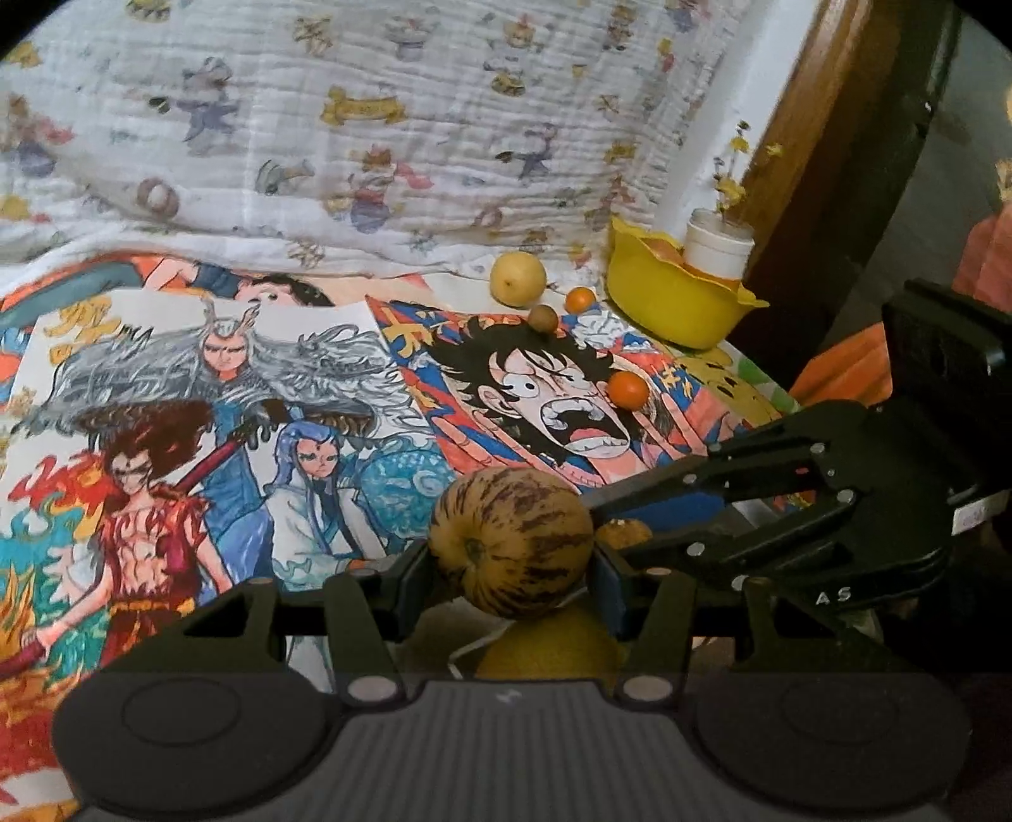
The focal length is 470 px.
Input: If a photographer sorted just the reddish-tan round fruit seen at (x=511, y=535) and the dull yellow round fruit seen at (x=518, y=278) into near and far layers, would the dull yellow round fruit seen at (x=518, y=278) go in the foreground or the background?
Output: the background
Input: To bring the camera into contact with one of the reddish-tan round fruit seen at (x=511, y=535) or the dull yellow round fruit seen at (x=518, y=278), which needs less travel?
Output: the reddish-tan round fruit
